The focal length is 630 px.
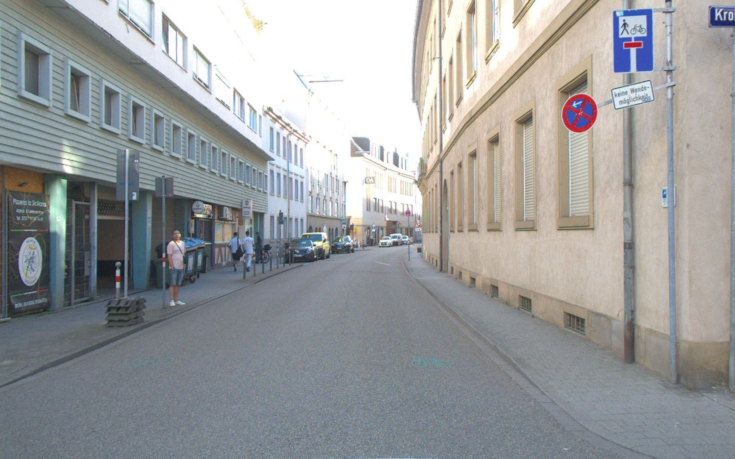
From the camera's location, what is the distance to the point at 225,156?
30576mm

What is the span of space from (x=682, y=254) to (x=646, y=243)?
85cm

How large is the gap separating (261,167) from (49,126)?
26316 millimetres

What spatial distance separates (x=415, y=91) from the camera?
5229cm

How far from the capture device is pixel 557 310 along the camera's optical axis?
10.8 m

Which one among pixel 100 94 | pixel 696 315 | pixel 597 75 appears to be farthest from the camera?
pixel 100 94

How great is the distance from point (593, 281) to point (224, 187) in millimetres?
23287

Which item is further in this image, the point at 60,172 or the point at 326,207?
the point at 326,207

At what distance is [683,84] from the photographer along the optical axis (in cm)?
665

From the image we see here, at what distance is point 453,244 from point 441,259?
4.55 metres

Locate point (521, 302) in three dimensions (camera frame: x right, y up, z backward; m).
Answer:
(3.25, -1.46, -13.31)

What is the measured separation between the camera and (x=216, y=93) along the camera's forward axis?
29389 mm

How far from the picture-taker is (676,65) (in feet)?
22.2

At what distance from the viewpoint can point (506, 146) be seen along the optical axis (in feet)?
47.7

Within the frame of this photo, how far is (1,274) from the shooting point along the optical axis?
1279 centimetres

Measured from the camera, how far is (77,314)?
547 inches

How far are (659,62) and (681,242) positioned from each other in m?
1.83

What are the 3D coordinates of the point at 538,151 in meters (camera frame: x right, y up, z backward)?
(3.23, 1.41, -11.91)

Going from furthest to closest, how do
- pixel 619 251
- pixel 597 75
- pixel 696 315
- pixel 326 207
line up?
1. pixel 326 207
2. pixel 597 75
3. pixel 619 251
4. pixel 696 315

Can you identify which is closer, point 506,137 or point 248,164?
point 506,137

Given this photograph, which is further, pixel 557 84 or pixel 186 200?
pixel 186 200

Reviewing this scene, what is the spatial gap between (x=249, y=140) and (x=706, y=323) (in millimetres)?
28996

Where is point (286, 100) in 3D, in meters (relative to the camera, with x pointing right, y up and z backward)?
(-7.39, 11.27, -58.16)
